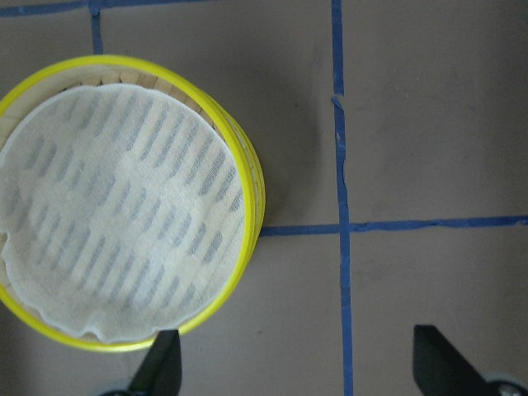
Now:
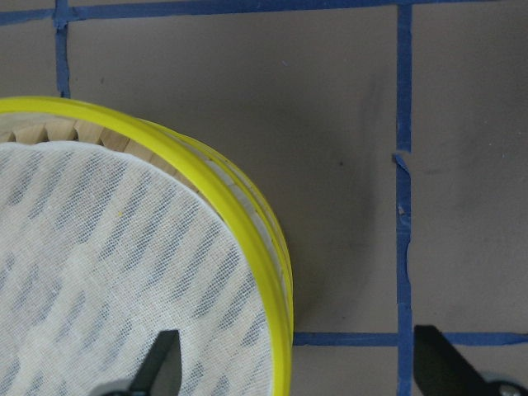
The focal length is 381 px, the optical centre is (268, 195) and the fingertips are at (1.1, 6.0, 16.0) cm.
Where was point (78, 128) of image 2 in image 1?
[122, 77]
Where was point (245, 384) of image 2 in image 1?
[232, 235]
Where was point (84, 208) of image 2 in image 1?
[128, 128]
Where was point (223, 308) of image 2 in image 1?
[217, 188]
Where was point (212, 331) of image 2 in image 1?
[210, 202]
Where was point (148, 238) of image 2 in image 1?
[168, 146]
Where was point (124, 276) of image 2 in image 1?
[154, 171]
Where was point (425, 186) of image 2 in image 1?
[354, 119]
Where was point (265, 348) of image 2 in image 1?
[243, 211]
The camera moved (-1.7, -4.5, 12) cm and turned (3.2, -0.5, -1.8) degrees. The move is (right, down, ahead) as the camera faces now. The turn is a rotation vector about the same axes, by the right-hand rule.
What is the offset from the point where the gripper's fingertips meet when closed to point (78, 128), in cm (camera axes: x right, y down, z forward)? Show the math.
Match in image 1: (122, 77)
Lens distortion: small
Without the rotation = (122, 77) rotated by (-3.2, 0.5, 1.8) degrees = (131, 96)
Parallax in x = 131 − 78 = 53 px
Pixels from centre = 131 − 268 = -137 px
Depth = (focal length × move right − pixels from centre × move ahead) ÷ parallax = (381 × (-1.7) − (-137) × 12) ÷ 53 = (-647.7 − (-1644)) ÷ 53 = 996.3 ÷ 53 = 18.8 cm
Right of the camera = (x − centre x) × depth ÷ focal length = (78 − 268) × 18.8 ÷ 381 = -9.4 cm
Down from the camera = (y − centre y) × depth ÷ focal length = (128 − 195) × 18.8 ÷ 381 = -3.3 cm
Offset = (right, down, depth) − fingertips = (-9.4, -3.3, 18.8) − (1.1, 6.0, 16.0) = (-10.5, -9.3, 2.8) cm
Between the fingers? no
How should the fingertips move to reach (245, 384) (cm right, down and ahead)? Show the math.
Match in image 1: (232, 235)
Lens distortion: small
Without the rotation = (232, 235) rotated by (-3.2, 0.5, 1.8) degrees = (234, 256)
Parallax in y = 256 − 384 = -128 px
Pixels from centre = 256 − 195 = 61 px
Depth = (focal length × move down − pixels from centre × move ahead) ÷ parallax = (381 × (-4.5) − 61 × 12) ÷ (-128) = (-1714.5 − 732) ÷ (-128) = -2446.5 ÷ (-128) = 19.1 cm
Right of the camera = (x − centre x) × depth ÷ focal length = (245 − 268) × 19.1 ÷ 381 = -1.2 cm
Down from the camera = (y − centre y) × depth ÷ focal length = (384 − 195) × 19.1 ÷ 381 = 9.5 cm
Offset = (right, down, depth) − fingertips = (-1.2, 9.5, 19.1) − (1.1, 6.0, 16.0) = (-2.3, 3.5, 3.1) cm
Between the fingers? no
